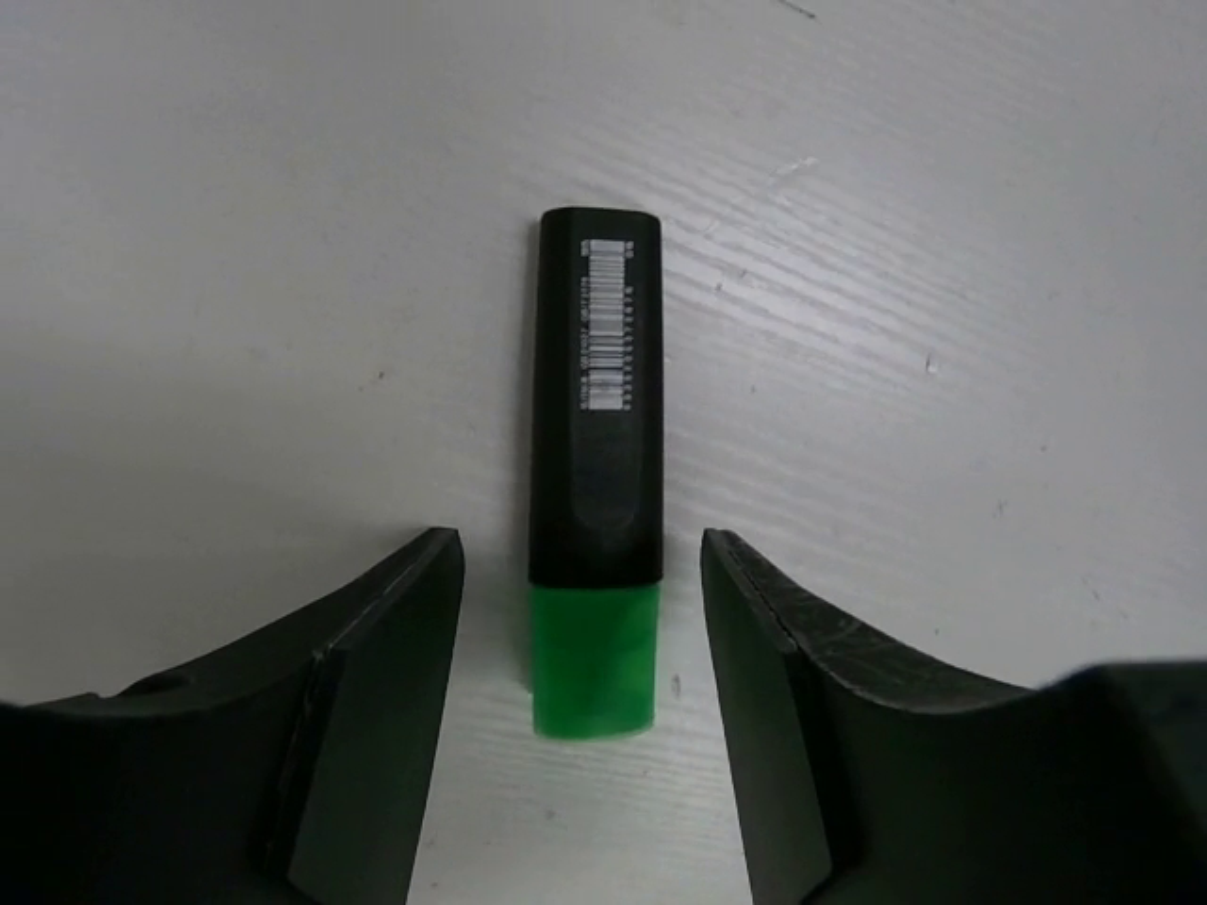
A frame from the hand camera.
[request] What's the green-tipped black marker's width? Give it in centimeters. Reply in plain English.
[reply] I'd estimate 2.5 centimetres.
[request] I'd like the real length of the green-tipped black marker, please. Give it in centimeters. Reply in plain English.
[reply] Roughly 10.5 centimetres at its longest.
